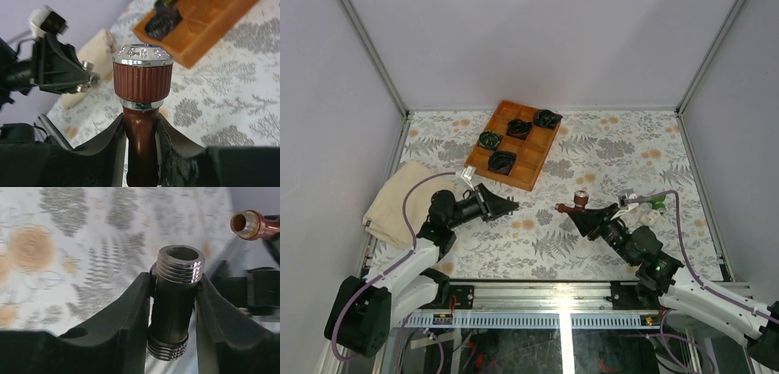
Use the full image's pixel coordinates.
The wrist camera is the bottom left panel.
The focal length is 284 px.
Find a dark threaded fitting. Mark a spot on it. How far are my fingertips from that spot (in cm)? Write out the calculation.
Where the fingertips would meet: at (170, 276), depth ~ 14.9 cm
Dark threaded fitting: at (175, 314), depth ~ 12.1 cm
Forward = object depth - fingertip depth = 12.1 - 14.9 = -2.8 cm
Right of the fingertips ~ 0.3 cm
Down from the fingertips ~ 1.3 cm
Straight-line distance = sqrt(forward**2 + right**2 + down**2) = sqrt((-2.8)**2 + 0.3**2 + 1.3**2) = 3.1 cm
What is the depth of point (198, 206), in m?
0.579
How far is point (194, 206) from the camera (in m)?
0.559
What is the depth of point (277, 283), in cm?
50.6
